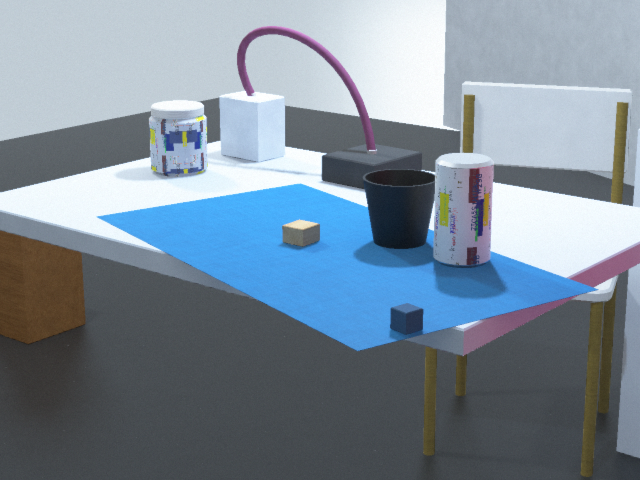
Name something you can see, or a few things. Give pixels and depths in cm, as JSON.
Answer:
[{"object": "block", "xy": [300, 233], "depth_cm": 154.3}, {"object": "cup", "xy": [400, 206], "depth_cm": 151.2}]

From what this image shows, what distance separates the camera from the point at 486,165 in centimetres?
143.5

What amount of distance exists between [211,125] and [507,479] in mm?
4383

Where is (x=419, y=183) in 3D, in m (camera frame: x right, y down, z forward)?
(0.123, -0.070, 1.579)

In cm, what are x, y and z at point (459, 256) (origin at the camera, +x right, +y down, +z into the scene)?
(15.9, 1.9, 145.6)

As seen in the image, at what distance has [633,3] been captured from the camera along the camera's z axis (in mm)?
5555

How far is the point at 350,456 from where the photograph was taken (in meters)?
3.109

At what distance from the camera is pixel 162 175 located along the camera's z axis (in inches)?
75.06

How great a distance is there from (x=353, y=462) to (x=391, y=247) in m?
1.627

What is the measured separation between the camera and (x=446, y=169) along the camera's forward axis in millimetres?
1436

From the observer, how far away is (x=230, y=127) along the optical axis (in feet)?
6.596

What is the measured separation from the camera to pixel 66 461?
308.8 centimetres

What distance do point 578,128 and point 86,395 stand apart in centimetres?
148.4

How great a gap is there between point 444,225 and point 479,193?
5.5 cm

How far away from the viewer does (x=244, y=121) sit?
1.987 meters

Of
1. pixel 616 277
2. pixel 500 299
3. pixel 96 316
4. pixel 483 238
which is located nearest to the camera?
pixel 500 299

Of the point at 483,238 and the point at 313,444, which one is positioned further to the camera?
the point at 313,444

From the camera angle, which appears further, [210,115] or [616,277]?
[210,115]
